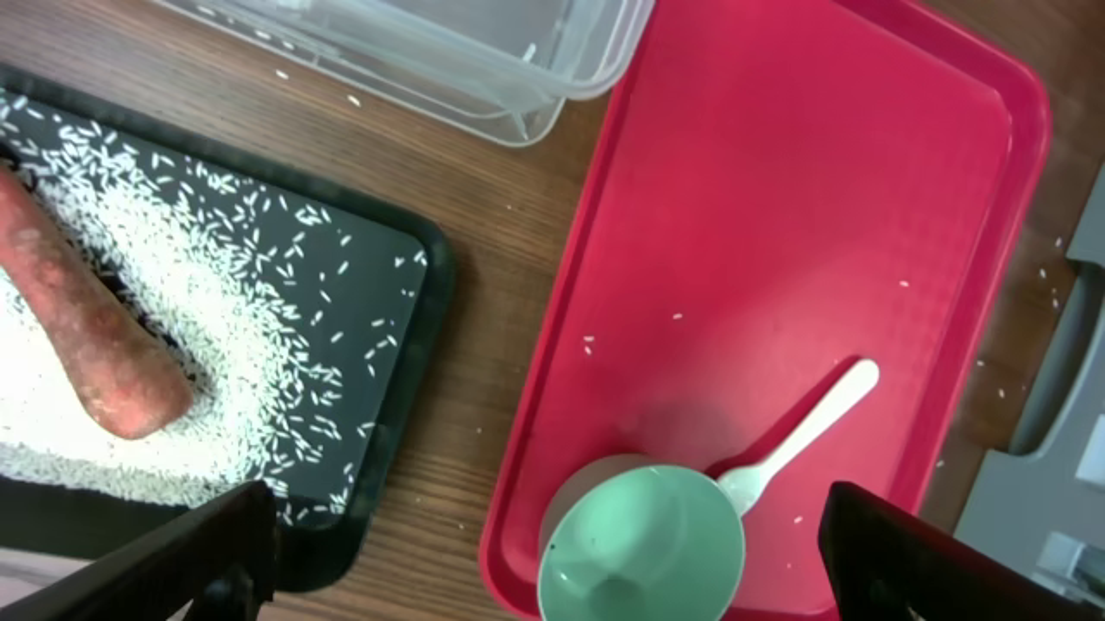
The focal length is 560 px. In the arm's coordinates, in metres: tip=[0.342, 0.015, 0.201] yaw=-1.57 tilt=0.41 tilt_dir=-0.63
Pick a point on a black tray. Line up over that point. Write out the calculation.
Black tray: at (71, 523)
Going straight down, the gripper lands at: (452, 325)
Gap right in the image ≈ -0.172 m
Gap up in the image ≈ -0.084 m
Image right, in the arm's axes = (cos(yaw), sin(yaw)) = (cos(-1.57), sin(-1.57)) = (0.001, -1.000)
Image up, in the arm's axes = (-sin(yaw), cos(yaw)) = (1.000, 0.001)
Move = gap right × image right + gap up × image up = -0.172 × (0.001, -1.000) + (-0.084) × (1.000, 0.001) = (-0.084, 0.172) m
Goal = tip + move = (0.342, 0.015) + (-0.084, 0.172) = (0.258, 0.187) m
Length of the move = √((-0.084)² + 0.172²) = 0.191 m
Lined up to begin with (within 0.02 m)? 0.191 ≥ 0.02, so no
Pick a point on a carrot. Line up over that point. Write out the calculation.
Carrot: at (128, 380)
Going straight down, the gripper lands at: (452, 325)
Gap right in the image ≈ -0.136 m
Gap up in the image ≈ -0.014 m
Image right, in the arm's axes = (cos(yaw), sin(yaw)) = (cos(-1.57), sin(-1.57)) = (0.001, -1.000)
Image up, in the arm's axes = (-sin(yaw), cos(yaw)) = (1.000, 0.001)
Move = gap right × image right + gap up × image up = -0.136 × (0.001, -1.000) + (-0.014) × (1.000, 0.001) = (-0.014, 0.136) m
Goal = tip + move = (0.342, 0.015) + (-0.014, 0.136) = (0.328, 0.151) m
Length of the move = √((-0.014)² + 0.136²) = 0.137 m
Lined up to begin with (within 0.02 m)? 0.137 ≥ 0.02, so no
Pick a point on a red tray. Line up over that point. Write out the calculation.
Red tray: at (819, 161)
Going straight down, the gripper lands at: (452, 325)
Gap right in the image ≈ 0.222 m
Gap up in the image ≈ 0.097 m
Image right, in the arm's axes = (cos(yaw), sin(yaw)) = (cos(-1.57), sin(-1.57)) = (0.001, -1.000)
Image up, in the arm's axes = (-sin(yaw), cos(yaw)) = (1.000, 0.001)
Move = gap right × image right + gap up × image up = 0.222 × (0.001, -1.000) + 0.097 × (1.000, 0.001) = (0.097, -0.222) m
Goal = tip + move = (0.342, 0.015) + (0.097, -0.222) = (0.439, -0.207) m
Length of the move = √(0.097² + (-0.222)²) = 0.242 m
Lined up to begin with (within 0.02 m)? 0.242 ≥ 0.02, so no
